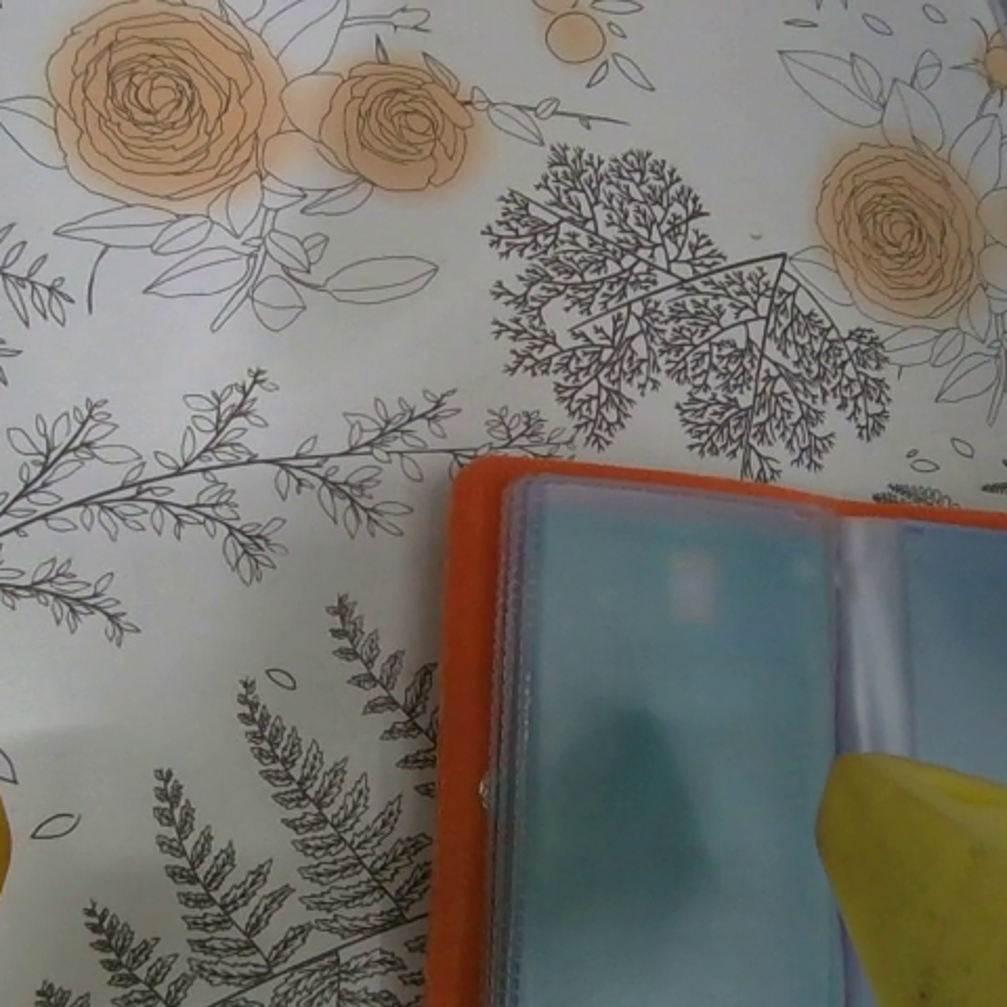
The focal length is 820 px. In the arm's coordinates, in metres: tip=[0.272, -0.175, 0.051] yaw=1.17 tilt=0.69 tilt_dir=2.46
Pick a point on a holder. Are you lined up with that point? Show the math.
Holder: at (701, 735)
Where the gripper would land if lowered straight down: (357, 768)
Gap right in the picture: about 0.051 m
Gap up in the picture: about 0.005 m
Picture right, in the arm's axes = (cos(yaw), sin(yaw)) = (cos(1.17), sin(1.17)) = (0.390, 0.921)
Picture up, in the arm's axes = (-sin(yaw), cos(yaw)) = (-0.921, 0.390)
Move = gap right * picture right + gap up * picture up = 0.051 * (0.390, 0.921) + 0.005 * (-0.921, 0.390) = (0.015, 0.049) m
Goal = tip + move = (0.272, -0.175) + (0.015, 0.049) = (0.287, -0.126) m
Length of the move = sqrt(0.015^2 + 0.049^2) = 0.051 m
Lined up (within 0.02 m)? 0.051 >= 0.02, so no
